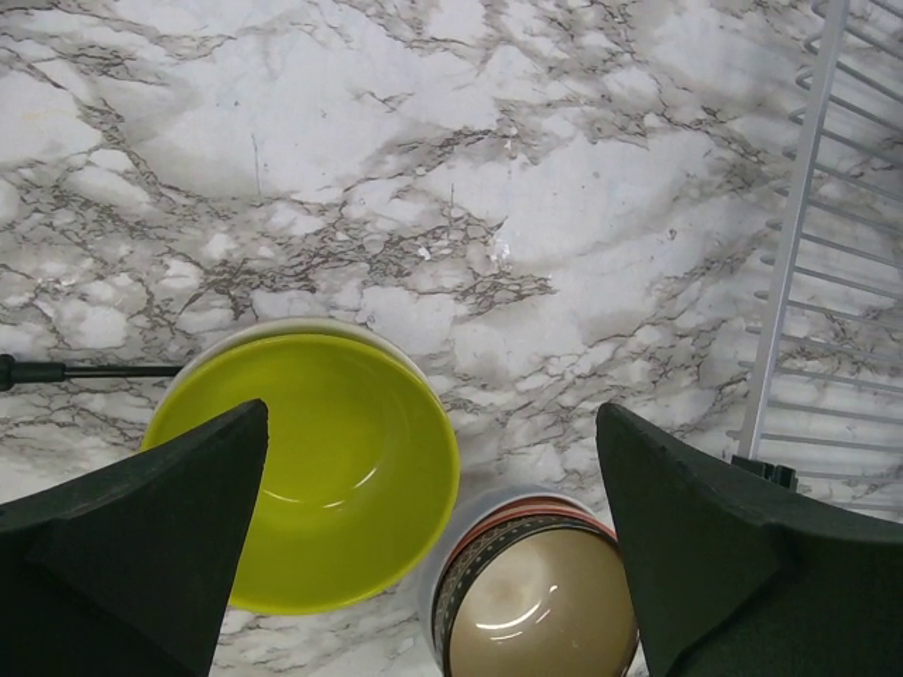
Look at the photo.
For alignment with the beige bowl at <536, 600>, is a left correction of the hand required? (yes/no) No
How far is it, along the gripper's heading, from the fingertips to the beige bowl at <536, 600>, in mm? 12 mm
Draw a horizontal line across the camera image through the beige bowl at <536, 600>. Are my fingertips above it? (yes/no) Yes
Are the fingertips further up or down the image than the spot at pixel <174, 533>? Up
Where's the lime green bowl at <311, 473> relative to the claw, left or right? Left
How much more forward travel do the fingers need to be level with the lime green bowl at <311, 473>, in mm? 34 mm
